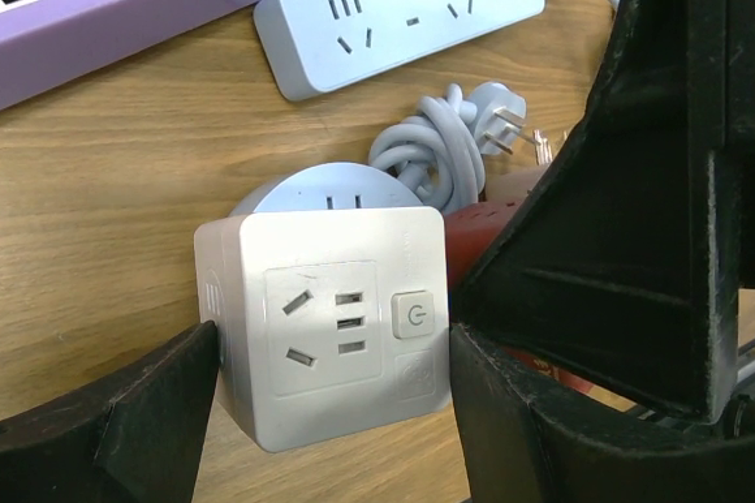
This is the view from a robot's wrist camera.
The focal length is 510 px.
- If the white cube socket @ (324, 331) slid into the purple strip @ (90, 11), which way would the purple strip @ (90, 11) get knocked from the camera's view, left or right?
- left
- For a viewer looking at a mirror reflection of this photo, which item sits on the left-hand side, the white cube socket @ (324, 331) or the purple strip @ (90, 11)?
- the white cube socket
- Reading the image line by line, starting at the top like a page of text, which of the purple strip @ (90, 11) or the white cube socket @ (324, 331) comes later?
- the white cube socket
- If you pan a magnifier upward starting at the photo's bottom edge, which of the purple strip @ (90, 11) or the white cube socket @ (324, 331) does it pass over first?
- the white cube socket
